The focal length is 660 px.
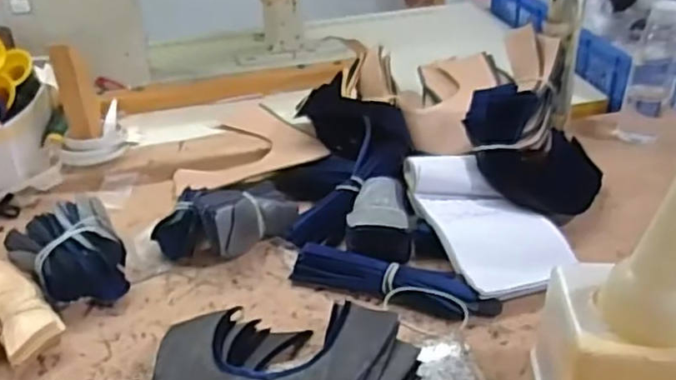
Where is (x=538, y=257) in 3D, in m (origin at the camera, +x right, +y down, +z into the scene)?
(0.212, 0.072, 0.707)

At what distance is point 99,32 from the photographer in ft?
3.45

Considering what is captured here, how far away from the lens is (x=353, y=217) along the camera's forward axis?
2.476 feet

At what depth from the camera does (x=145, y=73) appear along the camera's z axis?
1107mm

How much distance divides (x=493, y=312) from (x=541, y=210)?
16.0 cm

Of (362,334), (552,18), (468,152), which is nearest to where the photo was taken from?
(362,334)

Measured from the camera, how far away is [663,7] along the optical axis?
90.1 centimetres

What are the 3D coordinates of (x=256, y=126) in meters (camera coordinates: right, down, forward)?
(-0.124, -0.096, 1.001)

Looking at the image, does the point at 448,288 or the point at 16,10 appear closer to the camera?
the point at 448,288

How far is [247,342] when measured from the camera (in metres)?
0.65

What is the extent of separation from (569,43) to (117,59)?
27.51 inches

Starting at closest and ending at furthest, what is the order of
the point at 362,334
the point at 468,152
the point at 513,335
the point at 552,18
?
1. the point at 362,334
2. the point at 513,335
3. the point at 468,152
4. the point at 552,18

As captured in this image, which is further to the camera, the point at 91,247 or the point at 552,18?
the point at 552,18

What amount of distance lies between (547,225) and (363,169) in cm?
22.7

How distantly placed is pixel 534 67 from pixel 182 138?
1.691 ft

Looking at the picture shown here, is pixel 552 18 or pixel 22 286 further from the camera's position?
pixel 552 18

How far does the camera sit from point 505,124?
0.84m

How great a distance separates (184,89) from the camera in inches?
42.97

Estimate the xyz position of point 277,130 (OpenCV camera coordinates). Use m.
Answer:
(-0.089, -0.088, 0.985)

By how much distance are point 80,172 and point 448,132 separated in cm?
49.9

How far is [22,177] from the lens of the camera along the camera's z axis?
0.88 meters

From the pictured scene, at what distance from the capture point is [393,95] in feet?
3.17

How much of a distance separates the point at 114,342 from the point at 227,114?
461mm
